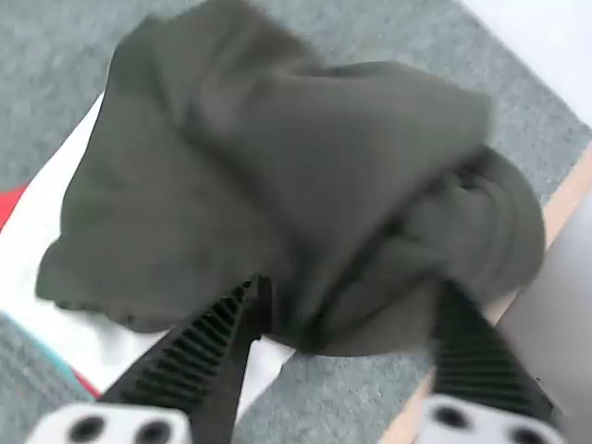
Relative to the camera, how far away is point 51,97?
0.26 metres

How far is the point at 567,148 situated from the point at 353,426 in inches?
9.74

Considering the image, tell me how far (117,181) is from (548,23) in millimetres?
331

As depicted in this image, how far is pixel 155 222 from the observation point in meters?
0.21

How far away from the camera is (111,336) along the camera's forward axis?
21.0 cm

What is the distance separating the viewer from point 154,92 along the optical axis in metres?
0.22

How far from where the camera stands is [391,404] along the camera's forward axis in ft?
0.81

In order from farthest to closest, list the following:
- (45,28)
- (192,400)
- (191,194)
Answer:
(45,28) → (191,194) → (192,400)

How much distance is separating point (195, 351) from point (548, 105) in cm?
32.4

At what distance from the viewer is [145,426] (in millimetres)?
71

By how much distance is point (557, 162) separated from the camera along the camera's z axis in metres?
0.30

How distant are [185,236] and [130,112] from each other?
72mm

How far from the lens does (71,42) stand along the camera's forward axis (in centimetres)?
27.5

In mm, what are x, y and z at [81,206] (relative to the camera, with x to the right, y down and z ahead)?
(-103, -5, 208)

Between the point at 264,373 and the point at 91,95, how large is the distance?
20.1 cm

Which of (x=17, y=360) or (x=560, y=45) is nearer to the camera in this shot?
(x=17, y=360)

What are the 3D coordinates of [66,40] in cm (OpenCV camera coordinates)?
(-14.6, -11.5, 27.5)

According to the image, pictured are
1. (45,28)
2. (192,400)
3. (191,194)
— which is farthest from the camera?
(45,28)

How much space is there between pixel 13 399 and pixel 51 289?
6.9 centimetres

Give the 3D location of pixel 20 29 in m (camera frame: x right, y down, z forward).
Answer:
(-0.174, -0.121, 0.271)

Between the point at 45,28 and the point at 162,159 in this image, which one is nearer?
the point at 162,159

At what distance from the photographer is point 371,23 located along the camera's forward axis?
30.5 centimetres
